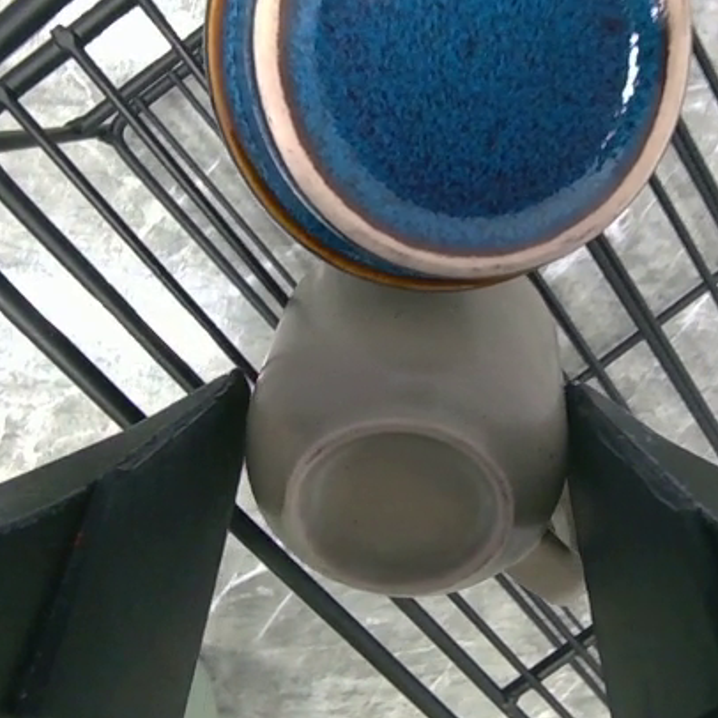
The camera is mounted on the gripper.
Plotting raw top-origin pixel (x, y) centers on a standard y-up chart, which point sits nearer the chart's bottom, the beige cup or the dark navy mug? Answer in JSON.
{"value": "the dark navy mug"}
If paint floods the photo upward from the bottom, does the dark navy mug stay clear of it longer than the beige cup? Answer in JSON.
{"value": "yes"}
